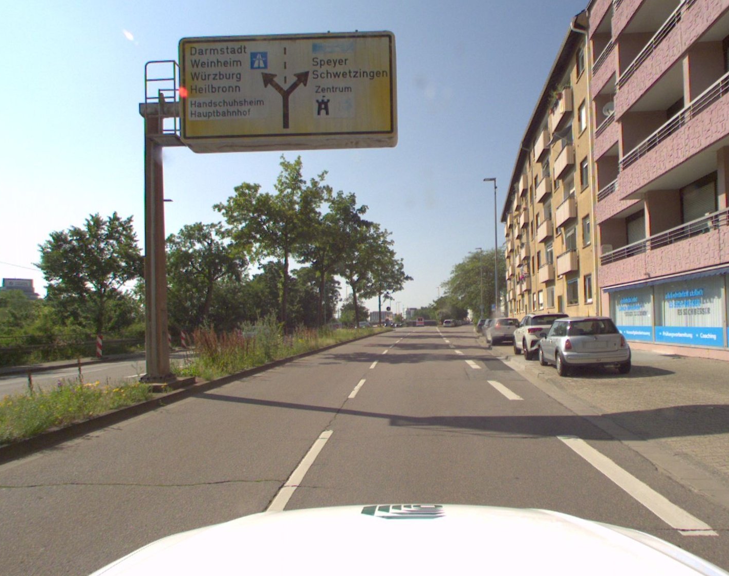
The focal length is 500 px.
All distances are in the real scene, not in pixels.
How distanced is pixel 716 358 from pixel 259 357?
13385 millimetres

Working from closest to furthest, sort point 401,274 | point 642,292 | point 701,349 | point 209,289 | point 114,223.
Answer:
point 701,349
point 642,292
point 114,223
point 209,289
point 401,274

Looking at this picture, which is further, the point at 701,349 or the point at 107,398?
the point at 701,349

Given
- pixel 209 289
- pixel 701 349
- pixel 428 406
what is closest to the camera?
pixel 428 406

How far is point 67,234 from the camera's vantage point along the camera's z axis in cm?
2984

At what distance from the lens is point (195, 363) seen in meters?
14.2

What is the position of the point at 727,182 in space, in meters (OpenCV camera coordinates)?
(9.52, -2.71, 12.55)

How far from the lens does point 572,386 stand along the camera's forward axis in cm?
1045

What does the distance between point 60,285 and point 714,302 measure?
1319 inches

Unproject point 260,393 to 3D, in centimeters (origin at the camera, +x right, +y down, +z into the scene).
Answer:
(-215, 221, 1046)

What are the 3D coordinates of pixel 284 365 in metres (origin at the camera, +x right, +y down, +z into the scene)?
(-2.71, 2.66, 17.22)

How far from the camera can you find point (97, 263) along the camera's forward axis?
2938cm

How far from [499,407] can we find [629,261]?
42.2ft

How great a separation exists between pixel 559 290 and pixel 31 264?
3060cm

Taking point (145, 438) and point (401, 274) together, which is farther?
point (401, 274)

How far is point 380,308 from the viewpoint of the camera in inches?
2495

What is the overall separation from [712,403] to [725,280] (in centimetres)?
683

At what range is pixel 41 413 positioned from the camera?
6.72 metres

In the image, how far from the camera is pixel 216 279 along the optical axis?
4713cm

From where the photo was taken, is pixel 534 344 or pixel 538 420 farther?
pixel 534 344

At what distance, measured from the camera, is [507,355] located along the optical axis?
18.8m

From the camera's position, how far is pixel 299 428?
703 cm

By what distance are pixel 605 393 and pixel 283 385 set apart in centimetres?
705
